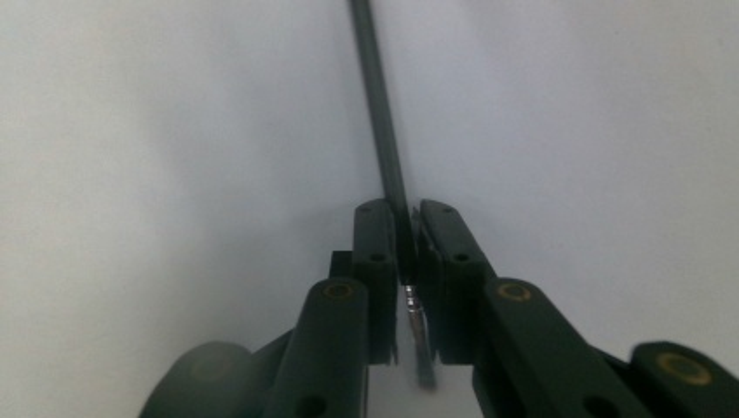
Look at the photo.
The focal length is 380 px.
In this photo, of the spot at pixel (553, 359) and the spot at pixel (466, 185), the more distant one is the spot at pixel (466, 185).
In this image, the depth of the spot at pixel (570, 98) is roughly 10.2 cm.
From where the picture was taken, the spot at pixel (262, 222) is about 11.0 cm away.
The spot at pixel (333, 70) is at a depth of 10.4 cm.
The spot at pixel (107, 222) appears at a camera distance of 11.1 cm.
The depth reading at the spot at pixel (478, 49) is 10.2 cm.
